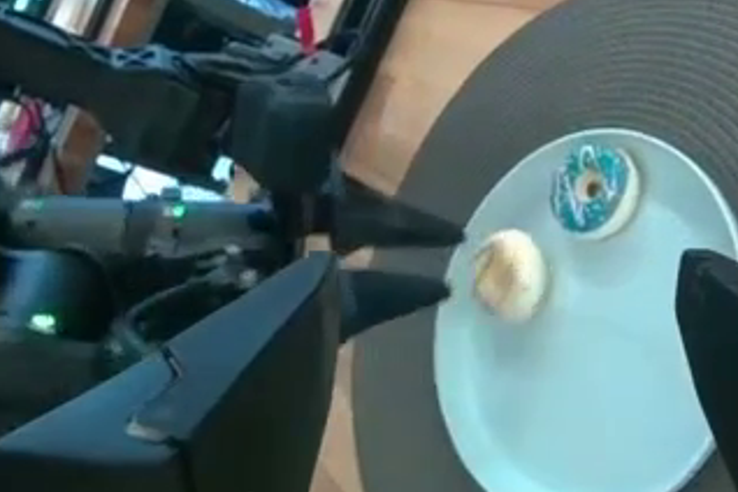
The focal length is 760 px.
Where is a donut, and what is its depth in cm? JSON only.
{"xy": [592, 189], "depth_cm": 38.3}
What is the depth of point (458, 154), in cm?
49.9
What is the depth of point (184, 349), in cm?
7.4
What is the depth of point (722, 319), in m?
0.094
